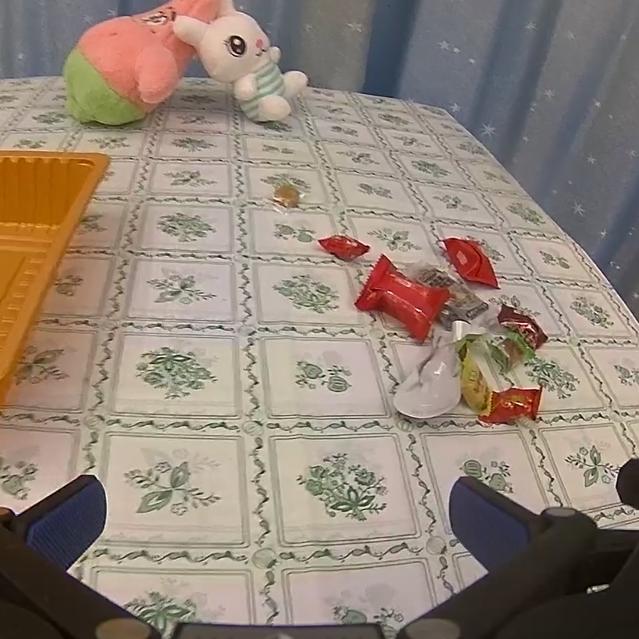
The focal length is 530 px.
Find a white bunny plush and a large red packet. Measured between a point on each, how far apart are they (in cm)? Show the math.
White bunny plush: at (246, 64), depth ≈ 60.5 cm
Large red packet: at (400, 295), depth ≈ 40.9 cm
Difference in the image plane ≈ 34.9 cm
Depth difference = 60.5 − 40.9 = 19.6 cm
Distance = √(difference in the image plane² + depth difference²) = √(34.9² + 19.6²) = 40.0 cm
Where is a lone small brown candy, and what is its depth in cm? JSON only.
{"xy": [287, 194], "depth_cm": 52.1}
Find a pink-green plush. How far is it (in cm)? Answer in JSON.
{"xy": [130, 73], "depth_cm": 54.3}
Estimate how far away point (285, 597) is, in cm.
26.1
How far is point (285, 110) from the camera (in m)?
0.642
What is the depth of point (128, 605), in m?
0.244
